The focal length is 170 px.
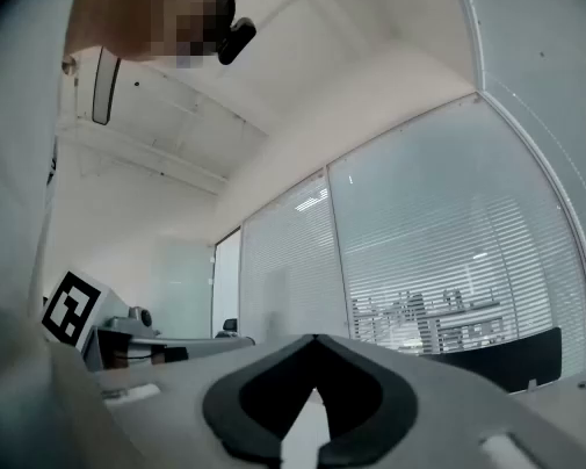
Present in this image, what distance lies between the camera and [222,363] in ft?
0.206

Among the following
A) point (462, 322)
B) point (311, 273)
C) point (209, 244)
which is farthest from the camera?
point (209, 244)

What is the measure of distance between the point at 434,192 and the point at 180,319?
2836 millimetres

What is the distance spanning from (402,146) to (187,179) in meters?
2.883

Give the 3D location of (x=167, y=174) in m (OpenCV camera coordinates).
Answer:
(-1.935, -0.923, 2.410)

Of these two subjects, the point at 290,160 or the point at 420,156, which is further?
the point at 290,160

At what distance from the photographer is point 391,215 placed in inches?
33.88

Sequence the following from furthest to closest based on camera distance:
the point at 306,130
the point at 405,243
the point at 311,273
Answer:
1. the point at 306,130
2. the point at 311,273
3. the point at 405,243

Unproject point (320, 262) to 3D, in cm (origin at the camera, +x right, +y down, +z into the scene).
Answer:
(18.1, 18.6, 112.2)

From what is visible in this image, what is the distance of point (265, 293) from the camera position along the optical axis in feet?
4.744

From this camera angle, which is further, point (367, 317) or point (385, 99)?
point (385, 99)

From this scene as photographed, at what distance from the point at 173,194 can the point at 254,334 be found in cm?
235.3

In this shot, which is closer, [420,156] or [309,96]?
[420,156]

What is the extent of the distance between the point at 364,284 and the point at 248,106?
2.382 metres

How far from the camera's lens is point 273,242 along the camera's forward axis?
1538 millimetres

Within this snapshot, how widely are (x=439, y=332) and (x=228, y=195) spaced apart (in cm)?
283.6

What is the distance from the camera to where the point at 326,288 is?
1037 millimetres

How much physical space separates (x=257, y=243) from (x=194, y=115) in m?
1.841

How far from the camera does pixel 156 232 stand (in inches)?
84.92

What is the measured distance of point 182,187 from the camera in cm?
258.6

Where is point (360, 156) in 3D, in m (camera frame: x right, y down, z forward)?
(0.454, -0.554, 1.112)

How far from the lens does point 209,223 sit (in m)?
2.699

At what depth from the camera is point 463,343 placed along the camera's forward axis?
44.9 cm
